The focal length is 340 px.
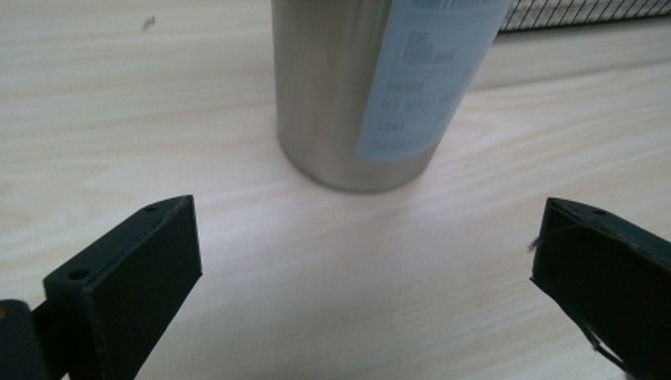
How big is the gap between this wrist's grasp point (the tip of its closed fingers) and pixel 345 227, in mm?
48

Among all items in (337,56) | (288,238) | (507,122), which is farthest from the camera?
(507,122)

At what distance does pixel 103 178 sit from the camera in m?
0.162

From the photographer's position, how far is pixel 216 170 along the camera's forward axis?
0.562ft

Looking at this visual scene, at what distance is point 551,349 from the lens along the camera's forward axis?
0.138m

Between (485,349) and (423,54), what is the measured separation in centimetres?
11.4

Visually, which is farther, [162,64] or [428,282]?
[162,64]

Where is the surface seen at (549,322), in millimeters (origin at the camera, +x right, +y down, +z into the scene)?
(91, 56, 144)

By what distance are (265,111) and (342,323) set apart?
12.3 centimetres

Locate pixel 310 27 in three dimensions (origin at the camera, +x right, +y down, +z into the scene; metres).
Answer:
(-0.008, -0.054, 0.113)

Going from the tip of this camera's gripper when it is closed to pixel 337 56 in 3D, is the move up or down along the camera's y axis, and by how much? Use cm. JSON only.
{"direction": "up", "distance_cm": 5.3}

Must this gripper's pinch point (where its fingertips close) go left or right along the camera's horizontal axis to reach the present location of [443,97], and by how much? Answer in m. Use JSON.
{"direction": "right", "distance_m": 0.032}

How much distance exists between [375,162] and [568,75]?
0.622 ft

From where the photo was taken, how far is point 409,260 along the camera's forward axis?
0.154 m

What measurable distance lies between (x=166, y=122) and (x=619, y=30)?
36.4 centimetres

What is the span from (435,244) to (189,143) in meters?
0.134

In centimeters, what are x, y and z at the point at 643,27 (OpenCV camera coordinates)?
(26.8, -14.2, 29.8)

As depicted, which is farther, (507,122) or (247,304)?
(507,122)

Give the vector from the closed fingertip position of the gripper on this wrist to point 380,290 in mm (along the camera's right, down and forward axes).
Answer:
(9, 35, 32)

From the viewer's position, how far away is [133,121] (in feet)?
0.602

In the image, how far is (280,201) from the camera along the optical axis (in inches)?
6.49

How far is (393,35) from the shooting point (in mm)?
107

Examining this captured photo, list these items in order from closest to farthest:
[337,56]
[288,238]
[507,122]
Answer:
[337,56] → [288,238] → [507,122]

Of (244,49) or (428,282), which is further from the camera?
(244,49)

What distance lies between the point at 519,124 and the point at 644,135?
0.275ft

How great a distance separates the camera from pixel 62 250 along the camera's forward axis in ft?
0.460

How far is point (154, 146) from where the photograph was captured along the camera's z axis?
176 millimetres
